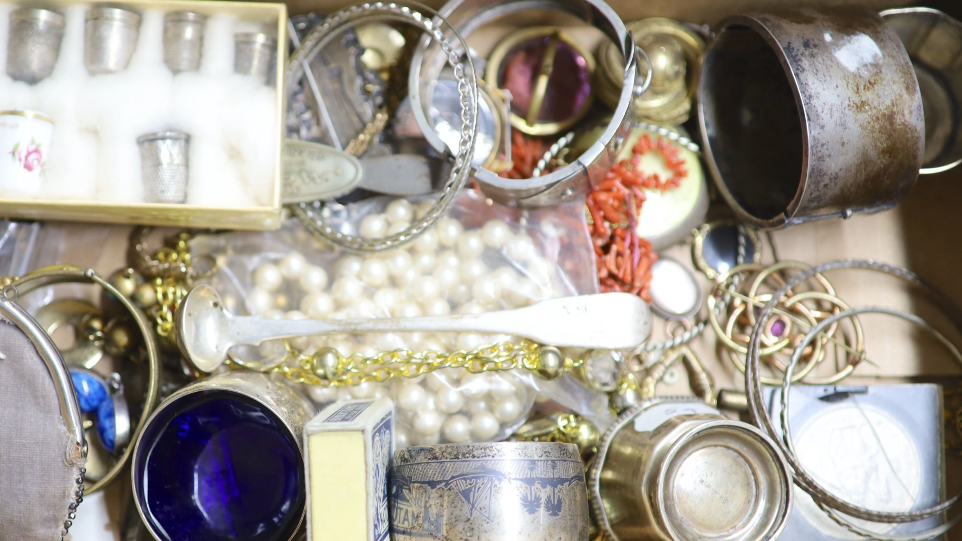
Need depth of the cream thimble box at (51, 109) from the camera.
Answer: 10.4 inches
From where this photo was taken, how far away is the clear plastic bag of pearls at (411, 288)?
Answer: 11.1 inches
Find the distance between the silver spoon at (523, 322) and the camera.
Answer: 10.6 inches
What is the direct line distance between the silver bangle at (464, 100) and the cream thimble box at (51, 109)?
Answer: 4.5 inches
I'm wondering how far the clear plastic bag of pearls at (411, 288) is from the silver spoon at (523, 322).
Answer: 1.4 inches
